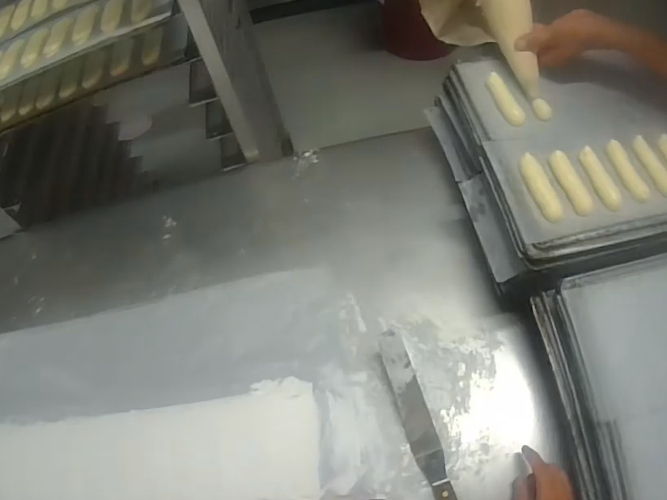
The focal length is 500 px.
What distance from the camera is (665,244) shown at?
507 mm

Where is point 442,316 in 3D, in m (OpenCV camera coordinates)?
(0.145, 0.087, 0.646)

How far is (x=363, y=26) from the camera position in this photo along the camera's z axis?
2160 millimetres

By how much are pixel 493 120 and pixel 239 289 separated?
16.44 inches

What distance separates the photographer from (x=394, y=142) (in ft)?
2.648

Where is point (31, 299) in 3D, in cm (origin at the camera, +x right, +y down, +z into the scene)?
(-50.5, 7.8, 71.5)

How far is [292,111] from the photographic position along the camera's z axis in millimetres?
2353

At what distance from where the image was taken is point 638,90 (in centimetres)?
58.7

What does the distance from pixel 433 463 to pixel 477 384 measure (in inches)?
4.59

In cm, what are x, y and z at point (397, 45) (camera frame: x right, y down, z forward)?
(30.2, -97.0, 220.2)

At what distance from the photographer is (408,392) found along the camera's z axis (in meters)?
0.573

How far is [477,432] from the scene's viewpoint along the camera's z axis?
1.837 ft

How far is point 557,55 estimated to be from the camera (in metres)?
0.608

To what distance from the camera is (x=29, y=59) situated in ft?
1.858
